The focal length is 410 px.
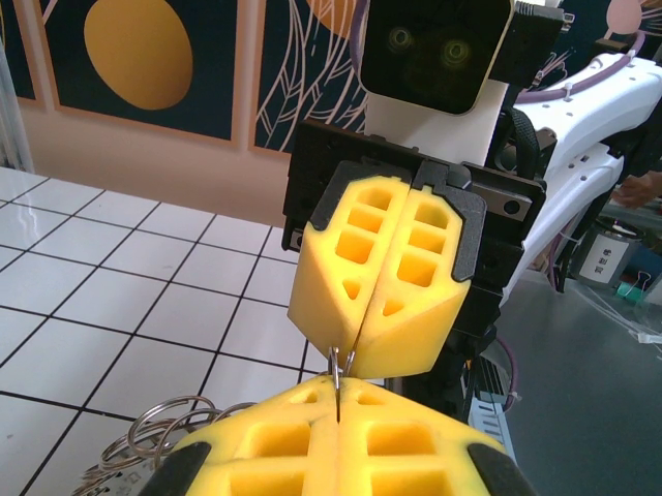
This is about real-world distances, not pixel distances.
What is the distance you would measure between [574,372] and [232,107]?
654 mm

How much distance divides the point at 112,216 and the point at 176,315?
255 mm

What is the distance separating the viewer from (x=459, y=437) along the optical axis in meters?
0.07

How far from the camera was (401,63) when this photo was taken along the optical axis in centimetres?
13.9

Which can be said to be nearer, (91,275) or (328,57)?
(91,275)

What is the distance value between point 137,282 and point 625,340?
2.368 ft

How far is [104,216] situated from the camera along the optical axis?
2.139ft

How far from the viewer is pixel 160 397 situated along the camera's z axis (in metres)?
0.41

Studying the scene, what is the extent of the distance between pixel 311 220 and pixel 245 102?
617 millimetres

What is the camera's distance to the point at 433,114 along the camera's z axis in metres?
0.15

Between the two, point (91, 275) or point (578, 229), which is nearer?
point (91, 275)

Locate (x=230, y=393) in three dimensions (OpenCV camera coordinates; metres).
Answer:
(-0.105, 0.152, 0.434)

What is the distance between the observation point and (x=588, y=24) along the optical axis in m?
0.56

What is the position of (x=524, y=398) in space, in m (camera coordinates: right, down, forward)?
(0.240, 0.182, 0.498)

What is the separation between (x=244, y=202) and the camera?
30.26 inches

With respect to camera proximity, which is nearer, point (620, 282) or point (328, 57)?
point (328, 57)

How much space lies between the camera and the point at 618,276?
0.70 m

